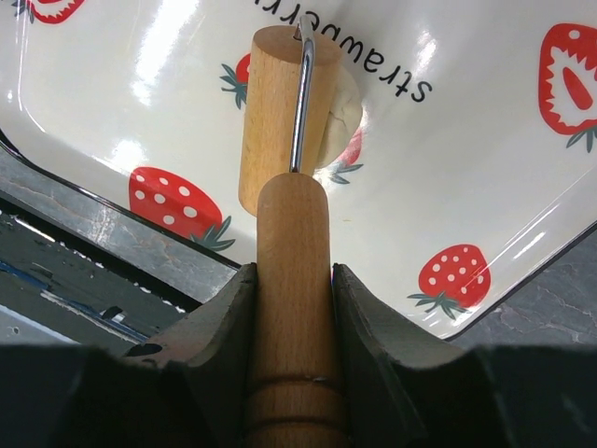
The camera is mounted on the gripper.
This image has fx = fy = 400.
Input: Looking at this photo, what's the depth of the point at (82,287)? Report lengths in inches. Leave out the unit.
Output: 13.7
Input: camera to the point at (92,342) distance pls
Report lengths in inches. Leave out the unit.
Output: 15.2
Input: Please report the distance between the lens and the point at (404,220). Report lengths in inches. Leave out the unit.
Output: 10.1
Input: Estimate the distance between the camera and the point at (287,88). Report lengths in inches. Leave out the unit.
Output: 6.6
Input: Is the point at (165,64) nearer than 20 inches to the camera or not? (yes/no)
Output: yes
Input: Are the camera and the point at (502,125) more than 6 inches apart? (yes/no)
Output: yes
